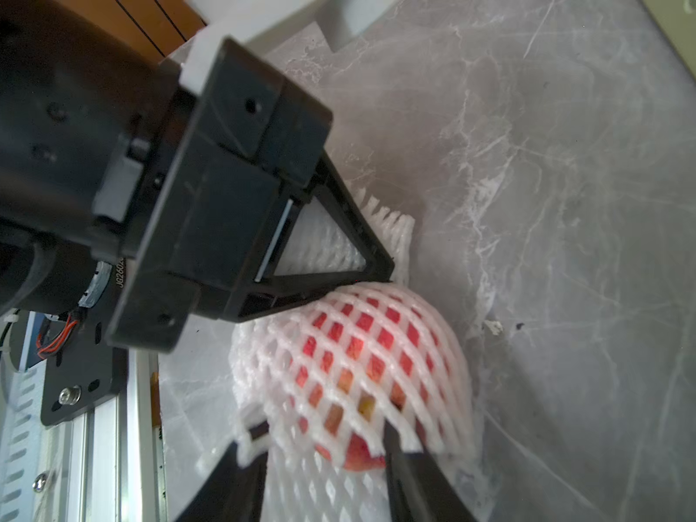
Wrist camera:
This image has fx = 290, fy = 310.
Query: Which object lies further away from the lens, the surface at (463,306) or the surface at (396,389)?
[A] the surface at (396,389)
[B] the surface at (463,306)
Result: [B]
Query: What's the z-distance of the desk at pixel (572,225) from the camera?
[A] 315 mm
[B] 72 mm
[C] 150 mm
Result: [C]
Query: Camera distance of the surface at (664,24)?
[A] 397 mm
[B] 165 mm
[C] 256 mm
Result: [B]
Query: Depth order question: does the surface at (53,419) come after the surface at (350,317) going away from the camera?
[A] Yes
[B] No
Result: [A]
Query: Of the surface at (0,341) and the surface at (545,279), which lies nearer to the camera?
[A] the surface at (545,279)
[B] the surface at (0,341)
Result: [A]
